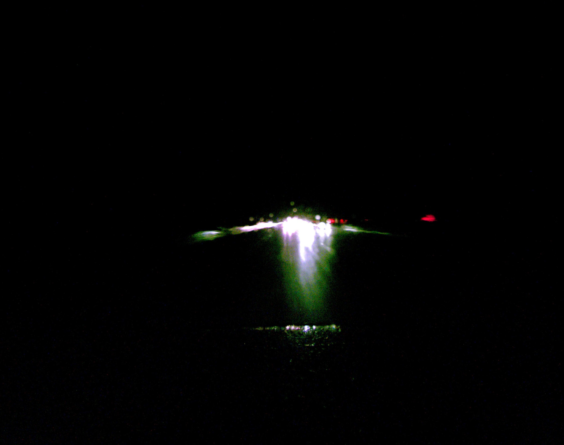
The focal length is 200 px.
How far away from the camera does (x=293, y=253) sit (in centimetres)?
1038

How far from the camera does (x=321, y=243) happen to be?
1462 cm

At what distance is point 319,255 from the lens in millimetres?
9653

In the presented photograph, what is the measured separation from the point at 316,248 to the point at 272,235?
12862mm

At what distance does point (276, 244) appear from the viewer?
48.2ft

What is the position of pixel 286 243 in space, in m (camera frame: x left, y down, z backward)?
(-0.30, 1.44, -15.47)

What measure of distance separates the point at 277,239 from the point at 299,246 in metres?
5.89

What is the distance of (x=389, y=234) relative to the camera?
20.3 metres

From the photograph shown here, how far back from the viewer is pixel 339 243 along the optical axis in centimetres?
1388

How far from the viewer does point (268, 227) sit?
51.7 meters

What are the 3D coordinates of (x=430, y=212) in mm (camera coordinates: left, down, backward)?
(-39296, -3179, -52906)

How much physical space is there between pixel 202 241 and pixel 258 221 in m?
33.4

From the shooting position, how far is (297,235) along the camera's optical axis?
74.9 feet

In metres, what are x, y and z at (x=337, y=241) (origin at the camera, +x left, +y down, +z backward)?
(-4.32, 1.30, -15.71)

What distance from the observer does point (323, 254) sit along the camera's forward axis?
32.4 ft

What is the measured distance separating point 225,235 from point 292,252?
9.20m
